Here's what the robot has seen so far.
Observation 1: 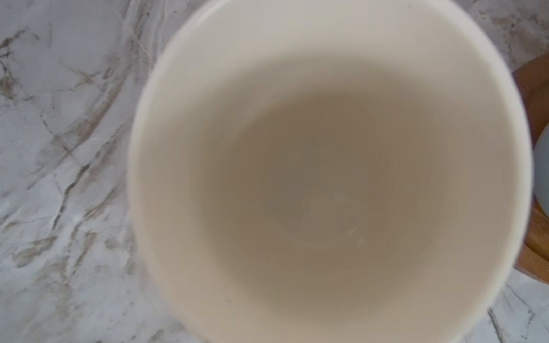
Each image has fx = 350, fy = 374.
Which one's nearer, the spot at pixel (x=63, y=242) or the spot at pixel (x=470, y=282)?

the spot at pixel (x=470, y=282)

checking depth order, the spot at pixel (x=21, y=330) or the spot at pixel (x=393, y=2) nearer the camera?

the spot at pixel (x=393, y=2)

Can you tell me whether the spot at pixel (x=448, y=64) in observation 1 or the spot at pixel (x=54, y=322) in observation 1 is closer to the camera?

the spot at pixel (x=448, y=64) in observation 1

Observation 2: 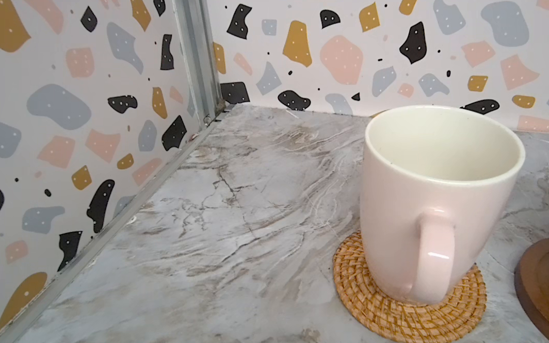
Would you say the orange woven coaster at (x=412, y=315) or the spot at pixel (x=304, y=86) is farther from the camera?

the spot at pixel (x=304, y=86)

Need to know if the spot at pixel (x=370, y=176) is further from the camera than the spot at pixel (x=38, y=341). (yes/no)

no

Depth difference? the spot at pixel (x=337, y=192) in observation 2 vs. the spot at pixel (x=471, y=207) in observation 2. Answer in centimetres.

18.0 centimeters

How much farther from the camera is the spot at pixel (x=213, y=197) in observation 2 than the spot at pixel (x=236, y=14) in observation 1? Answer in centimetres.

26.6 centimeters

